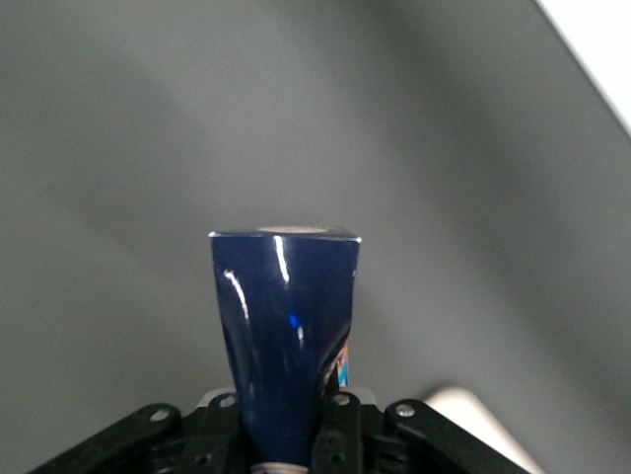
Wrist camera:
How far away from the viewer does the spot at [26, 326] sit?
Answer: 16.0 in.
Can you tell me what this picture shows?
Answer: A glossy navy blue package is held upright between black gripper fingers in front of a plain grey background.
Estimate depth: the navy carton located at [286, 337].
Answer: 4.1 in.
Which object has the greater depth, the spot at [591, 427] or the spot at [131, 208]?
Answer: The spot at [591, 427].
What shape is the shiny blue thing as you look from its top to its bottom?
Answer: Tapered, narrower toward the bottom
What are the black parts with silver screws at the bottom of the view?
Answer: Robot gripper fingers
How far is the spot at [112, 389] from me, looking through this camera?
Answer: 16.4 in.
